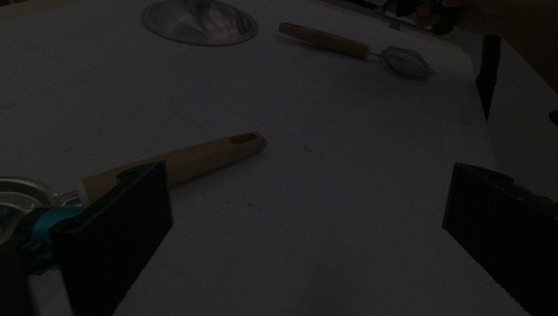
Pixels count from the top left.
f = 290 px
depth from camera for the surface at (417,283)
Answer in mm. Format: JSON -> {"answer_mm": 168}
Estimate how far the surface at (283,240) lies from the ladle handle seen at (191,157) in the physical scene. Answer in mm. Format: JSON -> {"answer_mm": 79}
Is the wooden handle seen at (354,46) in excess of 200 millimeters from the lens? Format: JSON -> {"answer": true}
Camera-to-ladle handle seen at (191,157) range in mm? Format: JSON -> {"answer_mm": 185}
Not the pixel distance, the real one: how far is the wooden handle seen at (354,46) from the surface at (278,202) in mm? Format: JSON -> {"answer_mm": 267}
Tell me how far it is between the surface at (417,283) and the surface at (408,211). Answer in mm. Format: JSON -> {"answer_mm": 54}
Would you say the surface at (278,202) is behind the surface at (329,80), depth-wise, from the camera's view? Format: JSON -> {"answer": false}
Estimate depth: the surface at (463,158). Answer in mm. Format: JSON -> {"answer_mm": 266}
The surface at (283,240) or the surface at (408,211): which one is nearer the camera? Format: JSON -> {"answer": "surface at (283,240)"}
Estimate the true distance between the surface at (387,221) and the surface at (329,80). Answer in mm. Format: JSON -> {"answer_mm": 185}
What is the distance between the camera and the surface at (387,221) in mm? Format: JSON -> {"answer_mm": 197}
